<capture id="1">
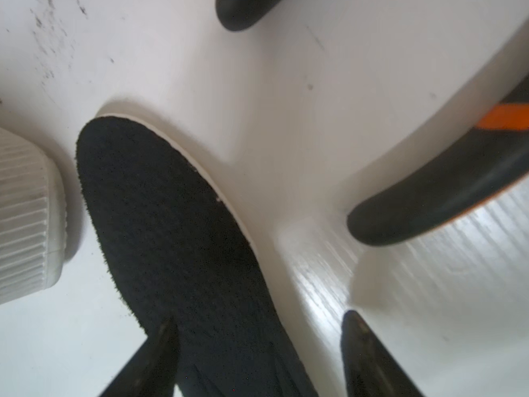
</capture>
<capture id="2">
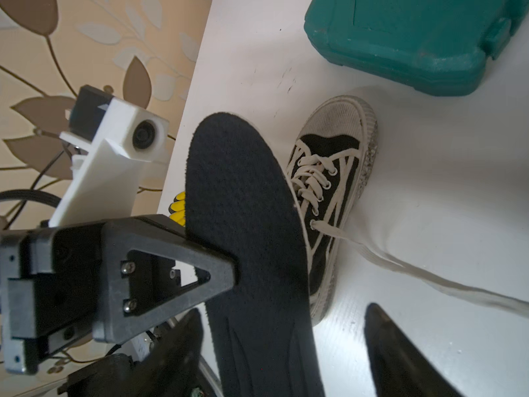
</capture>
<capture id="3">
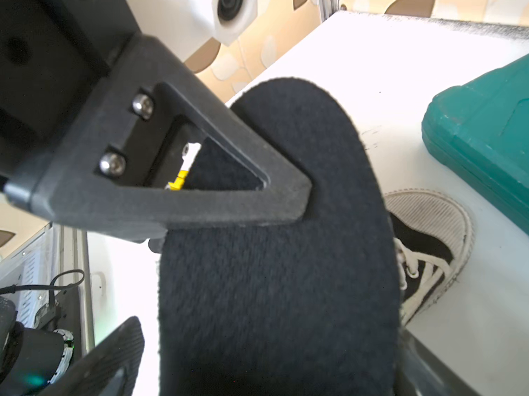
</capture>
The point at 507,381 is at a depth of 17.7 cm.
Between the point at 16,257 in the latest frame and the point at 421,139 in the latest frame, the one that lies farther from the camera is the point at 16,257 in the latest frame.
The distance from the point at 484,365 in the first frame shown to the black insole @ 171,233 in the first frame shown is 12.6 cm.
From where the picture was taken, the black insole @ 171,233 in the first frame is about 11.7 cm away.
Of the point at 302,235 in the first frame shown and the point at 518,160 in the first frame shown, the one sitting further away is the point at 302,235 in the first frame shown.
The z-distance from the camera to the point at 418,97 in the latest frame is 34.2 cm.
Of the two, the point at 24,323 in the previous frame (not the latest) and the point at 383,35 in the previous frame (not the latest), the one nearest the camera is the point at 24,323 in the previous frame (not the latest).
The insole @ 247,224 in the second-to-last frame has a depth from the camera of 13.4 cm.
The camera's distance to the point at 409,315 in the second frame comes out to 20.1 cm.
